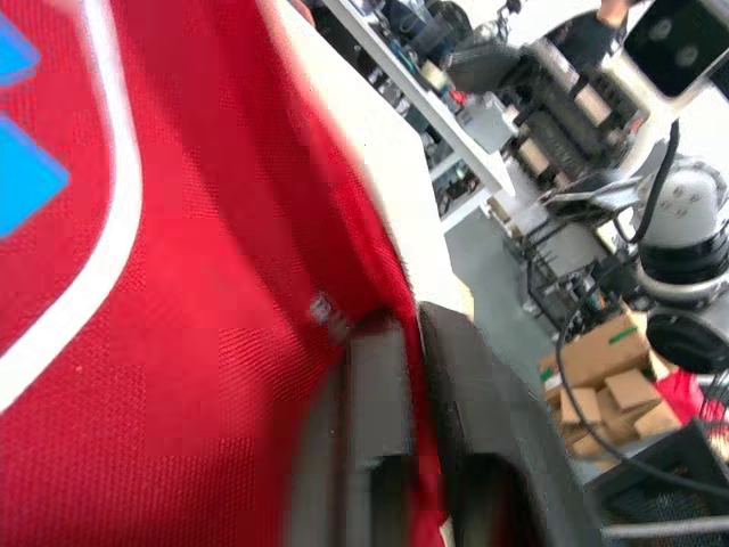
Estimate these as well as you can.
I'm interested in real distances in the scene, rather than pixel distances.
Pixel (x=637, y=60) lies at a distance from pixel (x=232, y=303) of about 203 mm.
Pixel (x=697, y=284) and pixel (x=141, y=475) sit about 372 mm from each other.
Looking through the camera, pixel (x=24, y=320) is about 69 mm away.
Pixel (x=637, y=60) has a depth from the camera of 192 mm.
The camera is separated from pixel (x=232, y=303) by 96 mm.
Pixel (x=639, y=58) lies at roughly 192 mm from the camera.
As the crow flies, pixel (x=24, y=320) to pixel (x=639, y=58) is 236 mm.
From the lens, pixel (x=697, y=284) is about 319 mm away.
